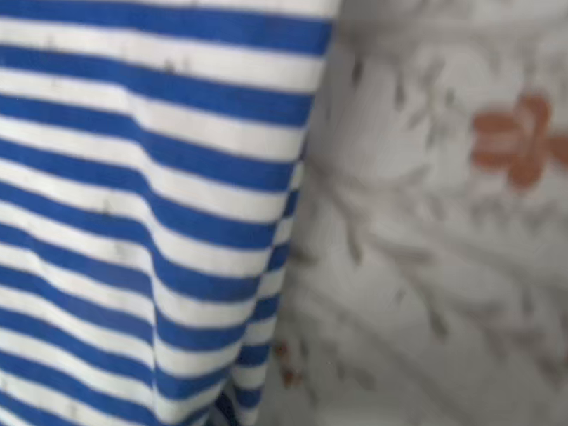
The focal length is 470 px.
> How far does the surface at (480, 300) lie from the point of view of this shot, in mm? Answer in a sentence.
The surface at (480, 300) has a depth from the camera of 90 mm.
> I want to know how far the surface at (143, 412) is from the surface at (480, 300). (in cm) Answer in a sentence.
As the crow flies, the surface at (143, 412) to the surface at (480, 300) is 7.4 cm.
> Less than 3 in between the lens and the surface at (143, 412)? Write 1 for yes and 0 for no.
0
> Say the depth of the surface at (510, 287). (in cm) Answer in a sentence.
In camera coordinates, the surface at (510, 287) has a depth of 8.9 cm.
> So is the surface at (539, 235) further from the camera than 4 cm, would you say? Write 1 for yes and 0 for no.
1
